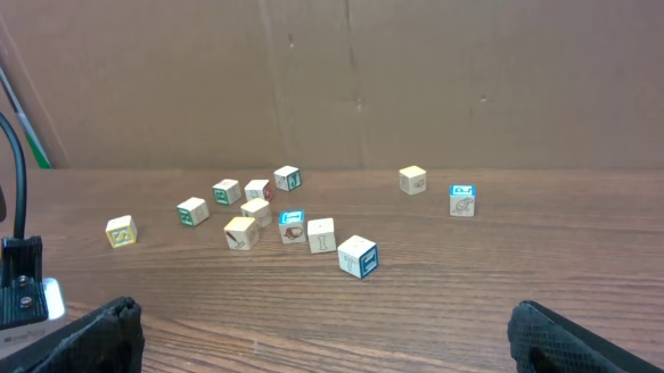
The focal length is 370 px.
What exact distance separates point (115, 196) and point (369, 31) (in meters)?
0.541

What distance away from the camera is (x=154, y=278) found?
0.439 metres

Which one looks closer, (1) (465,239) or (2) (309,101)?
(1) (465,239)

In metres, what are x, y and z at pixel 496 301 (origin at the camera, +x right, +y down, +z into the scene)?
(0.151, 0.106, 0.338)

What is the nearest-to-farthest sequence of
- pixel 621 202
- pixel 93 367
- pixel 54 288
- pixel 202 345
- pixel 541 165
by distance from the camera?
pixel 93 367 → pixel 54 288 → pixel 202 345 → pixel 621 202 → pixel 541 165

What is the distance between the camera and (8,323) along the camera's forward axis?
223 millimetres

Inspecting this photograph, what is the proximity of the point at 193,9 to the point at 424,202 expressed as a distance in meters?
0.499

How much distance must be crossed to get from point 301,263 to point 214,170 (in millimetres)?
396

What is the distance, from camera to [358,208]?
0.528 meters

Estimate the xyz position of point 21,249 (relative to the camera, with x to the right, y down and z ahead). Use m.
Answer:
(-0.208, 0.042, 0.246)

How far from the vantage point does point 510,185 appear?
1.739 ft

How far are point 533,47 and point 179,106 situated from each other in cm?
62.1

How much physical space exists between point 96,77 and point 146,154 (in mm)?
183

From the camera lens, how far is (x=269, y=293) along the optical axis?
0.388 m

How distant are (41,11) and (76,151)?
12.50 inches

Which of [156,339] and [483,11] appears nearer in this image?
[156,339]

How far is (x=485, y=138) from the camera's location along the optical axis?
1.877ft

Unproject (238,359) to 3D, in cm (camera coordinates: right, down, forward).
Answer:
(-8.0, 14.8, 31.6)

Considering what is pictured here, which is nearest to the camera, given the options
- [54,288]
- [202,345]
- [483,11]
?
[54,288]

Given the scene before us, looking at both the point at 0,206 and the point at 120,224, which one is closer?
the point at 0,206

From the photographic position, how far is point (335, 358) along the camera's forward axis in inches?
12.04

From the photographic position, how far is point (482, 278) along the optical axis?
0.368m

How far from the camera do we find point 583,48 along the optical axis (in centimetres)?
48.2
